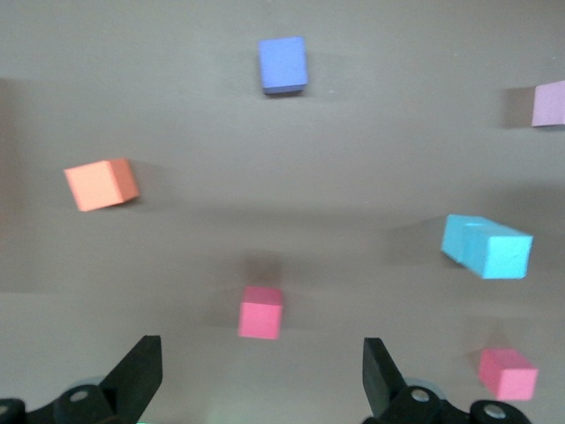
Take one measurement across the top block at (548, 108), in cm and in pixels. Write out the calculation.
Actual size ≈ 5.9 cm
Edge pixels: (548, 84), (548, 124)
Size in the image = 124 - 84 = 40 px
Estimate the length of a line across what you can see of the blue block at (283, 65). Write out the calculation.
Actual size ≈ 5.8 cm
Edge pixels: (261, 67), (306, 63)
Size in the image = √((306 - 261)² + (67 - 63)²) = 45 px
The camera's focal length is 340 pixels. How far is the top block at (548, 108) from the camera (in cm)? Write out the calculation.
Depth = focal length × actual size / size in the image = 340 × 5.9 / 40 = 50.2 cm
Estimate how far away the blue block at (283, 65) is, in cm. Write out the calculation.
Depth = focal length × actual size / size in the image = 340 × 5.8 / 45 = 43.8 cm
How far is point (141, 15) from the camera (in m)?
0.474
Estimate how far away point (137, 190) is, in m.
0.531
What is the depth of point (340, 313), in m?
0.596
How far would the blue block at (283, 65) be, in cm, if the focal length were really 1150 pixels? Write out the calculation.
Depth = focal length × actual size / size in the image = 1150 × 5.8 / 45 = 148.2 cm
